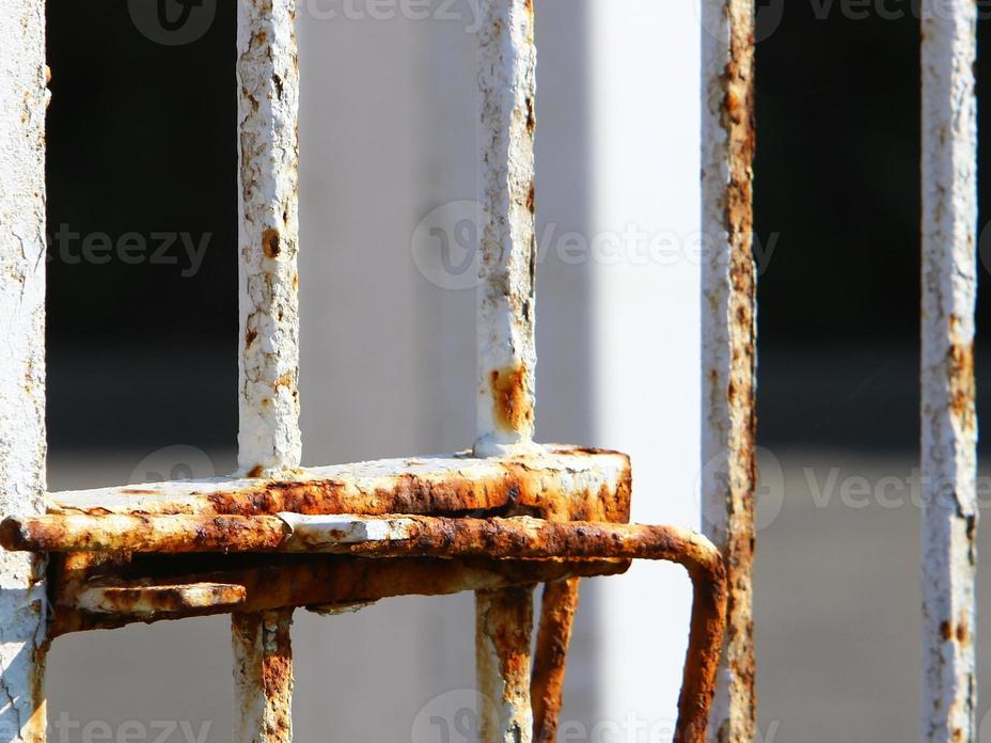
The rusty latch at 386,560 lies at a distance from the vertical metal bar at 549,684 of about 0.126 m.
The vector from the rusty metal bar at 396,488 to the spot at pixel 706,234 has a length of 0.224 m.
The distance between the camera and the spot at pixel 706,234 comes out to 0.963 m.
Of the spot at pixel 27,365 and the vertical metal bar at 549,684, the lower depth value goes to the spot at pixel 27,365.
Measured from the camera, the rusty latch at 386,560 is 0.789 m away.
